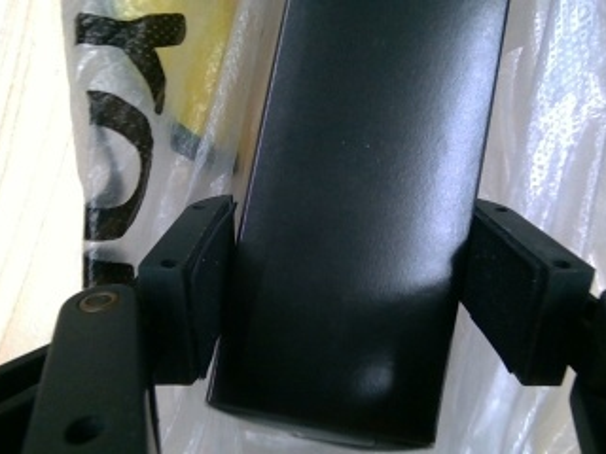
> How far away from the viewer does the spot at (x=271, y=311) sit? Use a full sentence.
Relative to the camera, the spot at (x=271, y=311) sits at a depth of 0.089 m.
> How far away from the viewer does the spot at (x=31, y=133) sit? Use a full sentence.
Relative to the camera, the spot at (x=31, y=133) sits at a depth of 0.142 m.
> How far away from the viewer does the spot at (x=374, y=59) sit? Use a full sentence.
Relative to the camera, the spot at (x=374, y=59) sits at a depth of 0.093 m.
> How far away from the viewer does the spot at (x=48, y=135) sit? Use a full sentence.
Relative to the camera, the spot at (x=48, y=135) sits at a depth of 0.142 m.
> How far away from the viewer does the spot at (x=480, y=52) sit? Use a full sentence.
Relative to the camera, the spot at (x=480, y=52) sits at a depth of 0.092 m.
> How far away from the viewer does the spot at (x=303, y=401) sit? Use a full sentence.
Relative to the camera, the spot at (x=303, y=401) sits at a depth of 0.086 m.
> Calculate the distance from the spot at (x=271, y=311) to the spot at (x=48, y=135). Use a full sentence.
The straight-line distance between the spot at (x=271, y=311) and the spot at (x=48, y=135) is 0.108 m.
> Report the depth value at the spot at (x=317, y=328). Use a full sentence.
Seen from the camera, the spot at (x=317, y=328) lies at a depth of 0.088 m.
